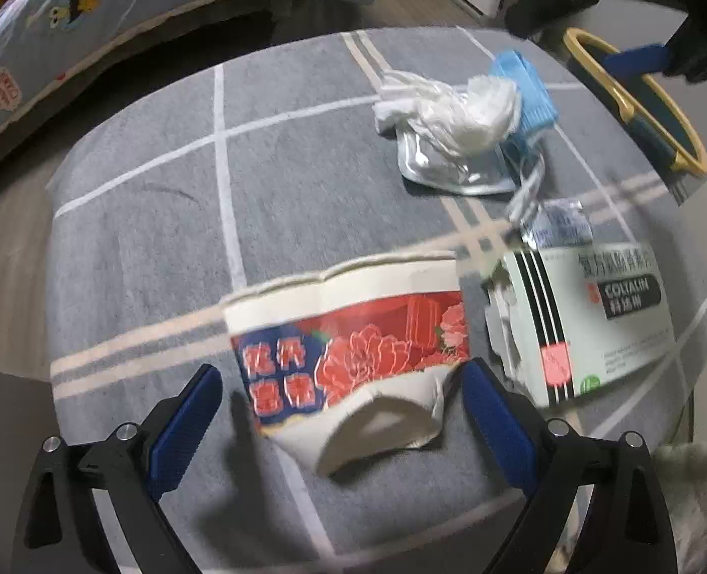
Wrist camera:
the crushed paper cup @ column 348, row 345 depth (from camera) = 0.11 meters
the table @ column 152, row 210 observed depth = 0.15 meters
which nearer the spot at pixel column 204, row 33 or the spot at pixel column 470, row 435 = the spot at pixel column 470, row 435
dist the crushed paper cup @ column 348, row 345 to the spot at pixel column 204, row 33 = 1.06 meters
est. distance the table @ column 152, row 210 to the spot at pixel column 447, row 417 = 0.19 meters
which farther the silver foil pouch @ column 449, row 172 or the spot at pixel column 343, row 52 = the spot at pixel column 343, row 52
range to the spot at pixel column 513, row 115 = 0.14 meters
